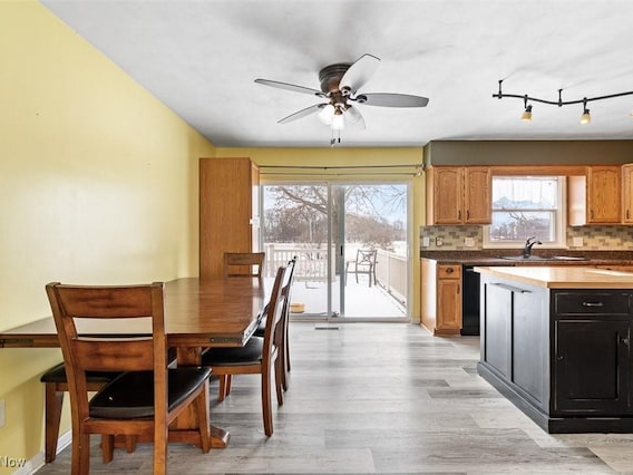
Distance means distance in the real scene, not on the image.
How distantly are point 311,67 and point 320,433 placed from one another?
238cm

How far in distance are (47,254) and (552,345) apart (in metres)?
2.86

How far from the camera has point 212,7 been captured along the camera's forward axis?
2042 mm

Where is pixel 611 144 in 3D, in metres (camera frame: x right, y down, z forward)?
(3.67, -1.16, 4.86)

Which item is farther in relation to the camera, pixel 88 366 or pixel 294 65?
pixel 294 65

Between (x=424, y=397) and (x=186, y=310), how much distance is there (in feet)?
5.87

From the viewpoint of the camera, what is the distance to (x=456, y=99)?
3404 mm

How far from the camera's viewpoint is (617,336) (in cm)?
230

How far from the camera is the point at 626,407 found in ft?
7.57

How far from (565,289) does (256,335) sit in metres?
2.05

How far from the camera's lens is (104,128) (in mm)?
2589

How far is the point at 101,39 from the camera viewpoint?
2.37 meters

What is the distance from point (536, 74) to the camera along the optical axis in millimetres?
2836

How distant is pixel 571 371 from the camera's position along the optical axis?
2.32 metres

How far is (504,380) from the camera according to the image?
9.31 ft

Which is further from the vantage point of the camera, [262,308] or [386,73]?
[386,73]

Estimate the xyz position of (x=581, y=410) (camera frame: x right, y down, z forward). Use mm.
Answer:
(1569, 1027, 2314)

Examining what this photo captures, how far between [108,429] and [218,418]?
105cm

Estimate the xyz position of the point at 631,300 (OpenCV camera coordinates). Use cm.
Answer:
(186, 37, 230)

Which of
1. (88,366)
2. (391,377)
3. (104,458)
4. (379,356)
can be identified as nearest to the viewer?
(88,366)

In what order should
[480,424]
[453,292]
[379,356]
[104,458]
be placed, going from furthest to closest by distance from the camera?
[453,292] > [379,356] > [480,424] > [104,458]

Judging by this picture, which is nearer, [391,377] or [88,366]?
[88,366]

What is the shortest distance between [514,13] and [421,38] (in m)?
0.50
